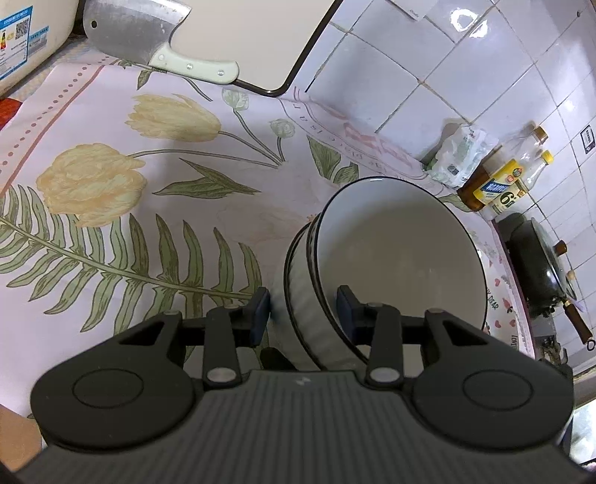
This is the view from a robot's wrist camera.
1. How far off is the cutting board at column 242, row 33 from whoever took this picture? (in inches) Round it.
~11 inches
2. The bottle at column 499, row 185 is how far from the cleaver at column 148, row 40? (in inches) Round it.
~27 inches
3. Compared to point column 178, row 347, how much farther from the lens is the crumpled bag at column 458, row 156? (in inches) Round it.
~15 inches
4. Which would the camera see as farther away: the cleaver at column 148, row 40 or the flowered cloth at column 111, row 178?
the cleaver
5. What is the range offset of point column 192, row 204 behind point column 293, row 456? (in inches) Round it.
~7 inches
6. The bottle at column 499, row 185 farther than point column 341, row 166 by? (in inches) Round it.
~6 inches
7. Is point column 136, row 317 nearer the camera than point column 336, row 71, or is it the reverse?
point column 136, row 317
